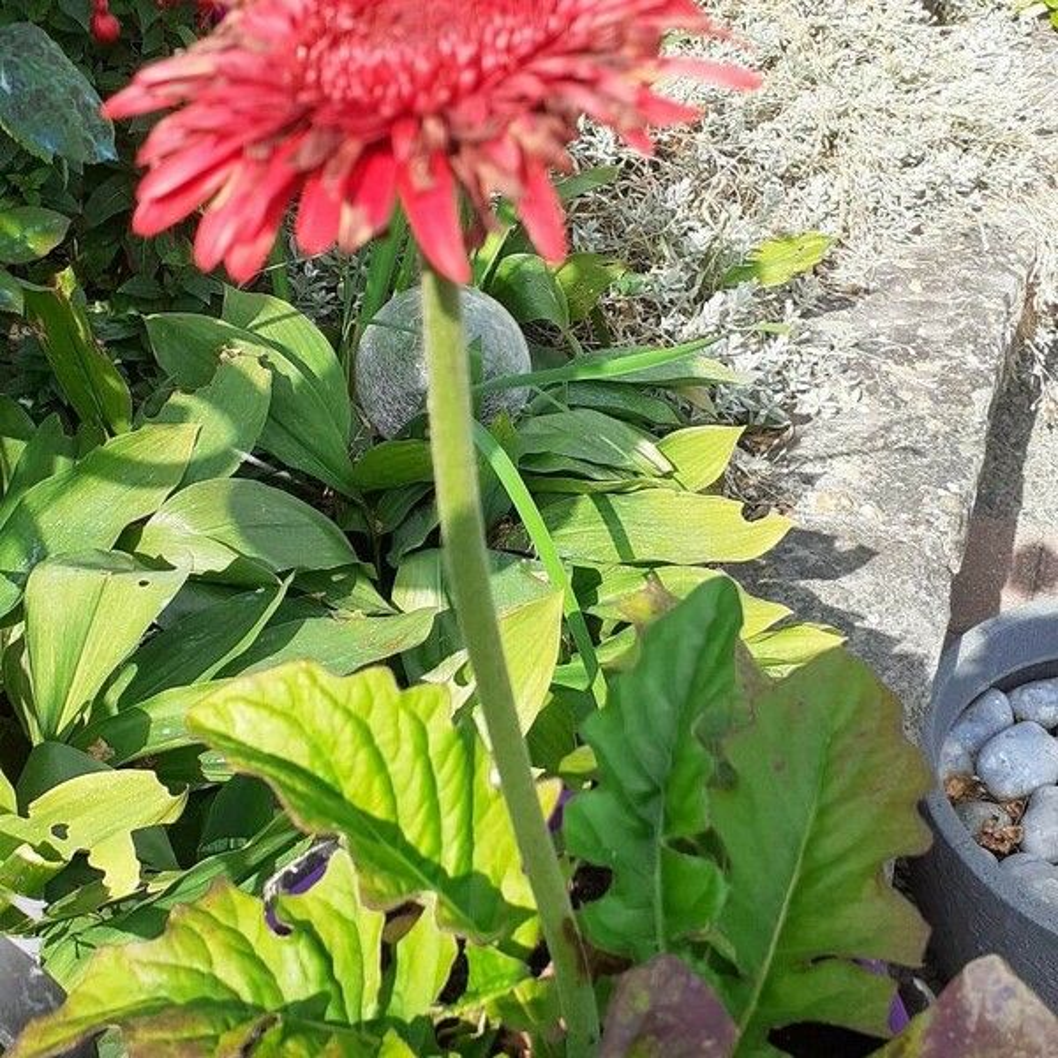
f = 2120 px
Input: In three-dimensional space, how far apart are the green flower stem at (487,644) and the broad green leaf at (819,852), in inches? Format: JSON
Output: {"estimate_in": 8.6}
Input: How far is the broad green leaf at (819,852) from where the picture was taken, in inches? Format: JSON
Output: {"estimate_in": 30.1}
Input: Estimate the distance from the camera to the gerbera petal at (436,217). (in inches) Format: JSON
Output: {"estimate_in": 20.6}
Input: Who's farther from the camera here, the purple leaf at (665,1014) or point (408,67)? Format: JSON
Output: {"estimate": "purple leaf at (665,1014)"}
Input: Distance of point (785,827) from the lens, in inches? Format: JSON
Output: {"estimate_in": 30.2}
